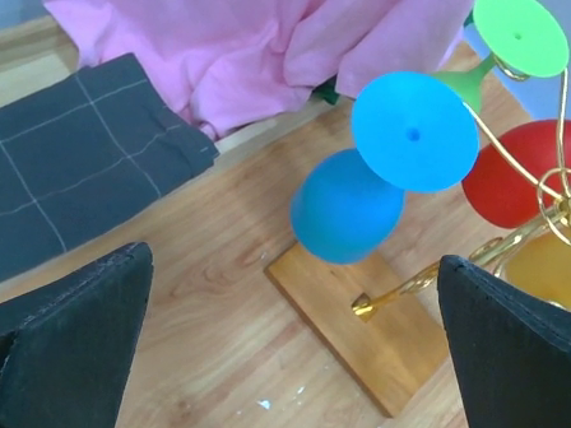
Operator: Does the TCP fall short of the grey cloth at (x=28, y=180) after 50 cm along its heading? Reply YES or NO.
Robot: NO
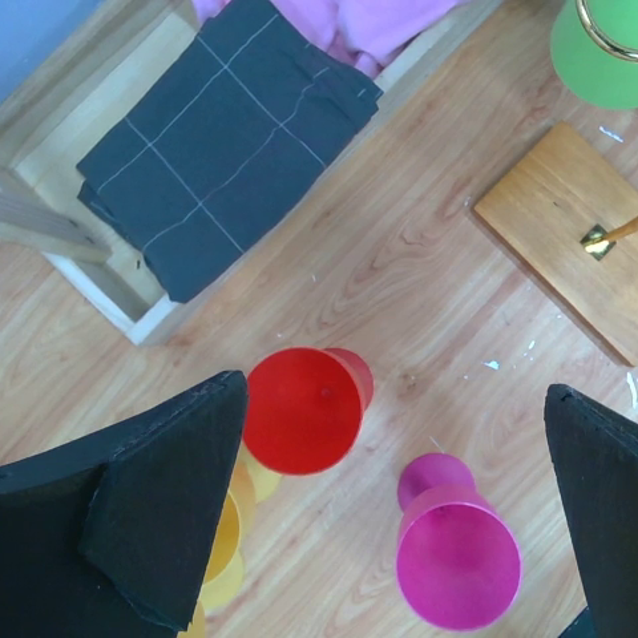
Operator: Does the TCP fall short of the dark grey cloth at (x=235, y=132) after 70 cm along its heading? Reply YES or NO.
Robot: NO
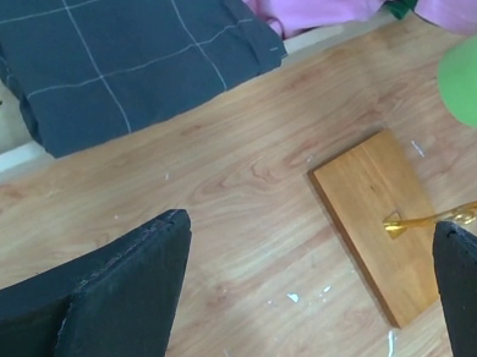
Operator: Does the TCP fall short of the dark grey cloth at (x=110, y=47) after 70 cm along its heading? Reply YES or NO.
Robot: NO
